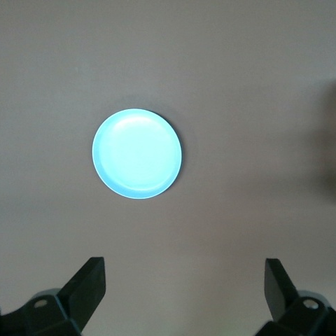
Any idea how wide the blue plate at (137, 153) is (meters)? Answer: About 0.187 m across.
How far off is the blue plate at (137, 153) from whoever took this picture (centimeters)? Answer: 56.3 cm.
